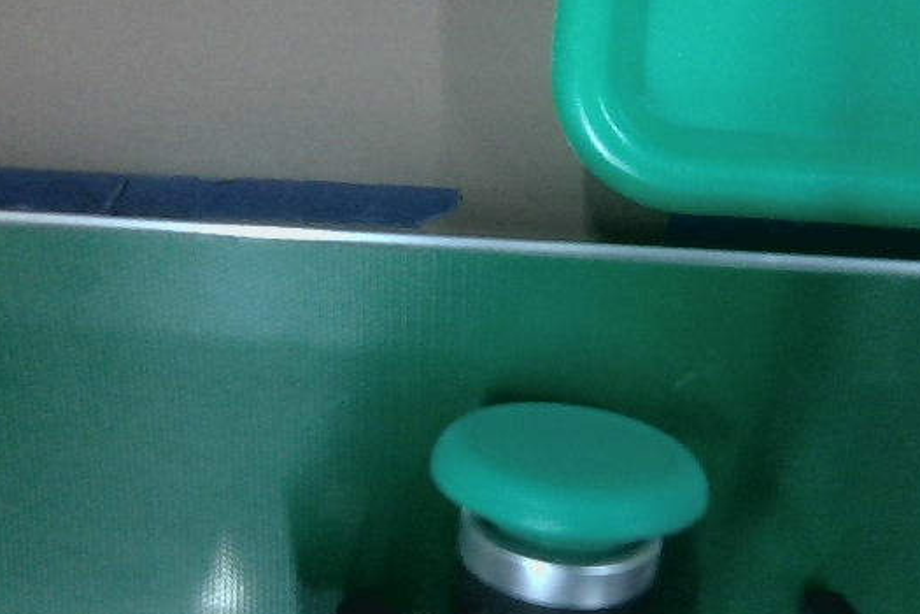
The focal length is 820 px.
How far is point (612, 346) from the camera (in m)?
0.130
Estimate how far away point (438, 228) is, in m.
0.195
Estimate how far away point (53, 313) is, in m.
0.128
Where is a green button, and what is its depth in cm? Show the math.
Location: (572, 479)
Endpoints: (433, 478), (705, 478)
Size in pixels = 705 - 433 = 272 px
Real size ~ 4.1 cm
Depth = focal length * real size / size in pixels = 820 * 4.1 / 272 = 12.4 cm
